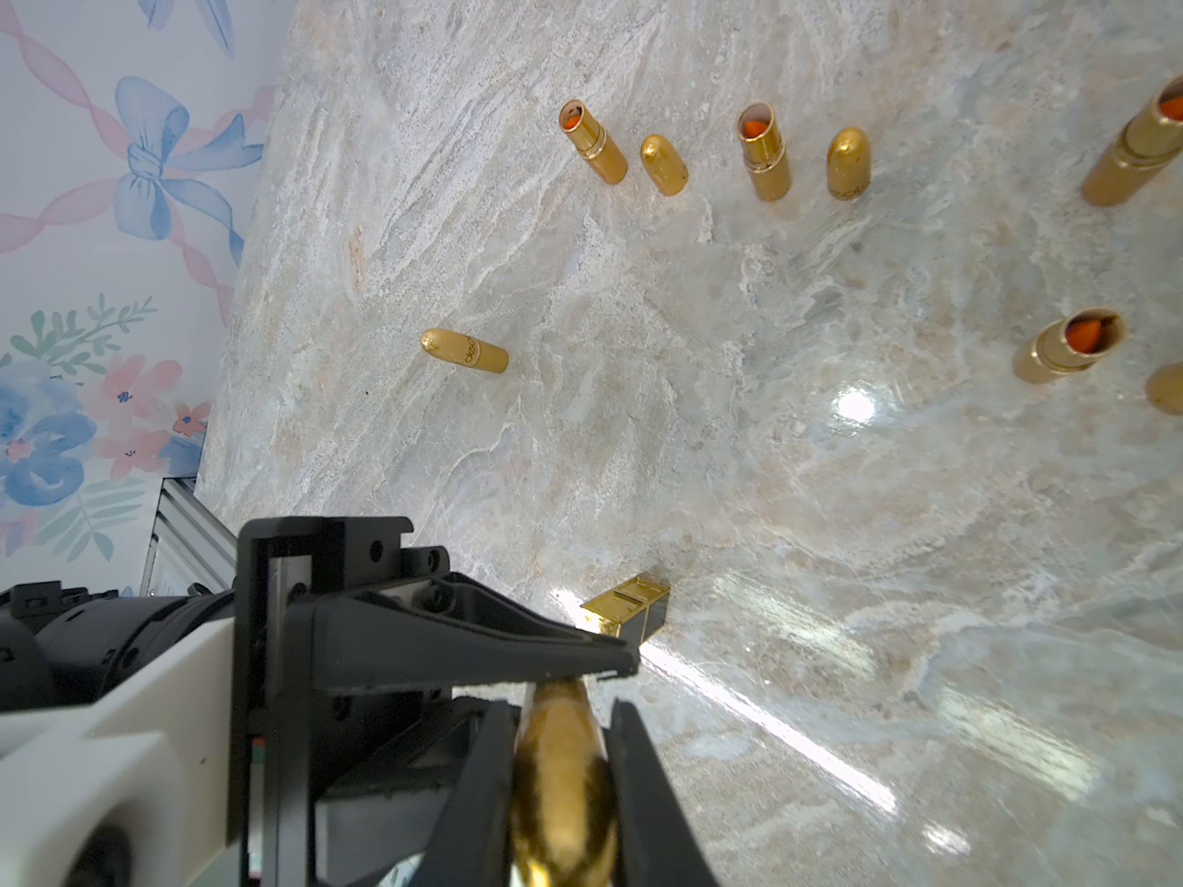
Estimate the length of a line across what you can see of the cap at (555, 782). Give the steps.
Actual span ≈ 1.5 cm
Edge pixels: (512, 782), (614, 782)
Span in pixels = 614 - 512 = 102 px
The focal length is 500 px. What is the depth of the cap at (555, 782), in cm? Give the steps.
Depth = focal length × actual span / span in pixels = 500 × 1.5 / 102 = 7.4 cm
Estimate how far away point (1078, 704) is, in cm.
21.0
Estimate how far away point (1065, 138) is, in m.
0.213
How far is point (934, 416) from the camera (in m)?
0.234
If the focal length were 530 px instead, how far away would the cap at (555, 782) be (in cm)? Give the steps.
Depth = focal length × actual span / span in pixels = 530 × 1.5 / 102 = 7.8 cm
